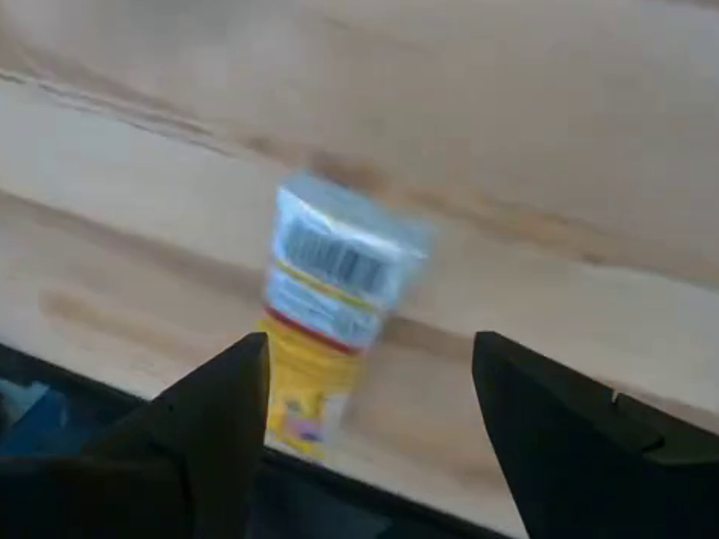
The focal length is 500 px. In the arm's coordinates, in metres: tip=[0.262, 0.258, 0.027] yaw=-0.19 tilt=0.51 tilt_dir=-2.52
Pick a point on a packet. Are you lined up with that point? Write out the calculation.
Packet: pixel (325, 312)
Where the gripper would land: (397, 309)
Offset right in the image ≈ -0.016 m
Offset up in the image ≈ -0.003 m
Image right, in the arm's axes = (cos(yaw), sin(yaw)) = (cos(-0.19), sin(-0.19)) = (0.982, -0.189)
Image up, in the arm's axes = (-sin(yaw), cos(yaw)) = (0.189, 0.982)
Move = offset right × image right + offset up × image up = -0.016 × (0.982, -0.189) + (-0.003) × (0.189, 0.982) = (-0.016, 0.000) m
New position = tip + move = (0.262, 0.258) + (-0.016, 0.000) = (0.246, 0.258) m
Length of the move = √((-0.016)² + 0.000²) = 0.016 m
Lined up (within 0.02 m)? 0.016 < 0.02, so yes
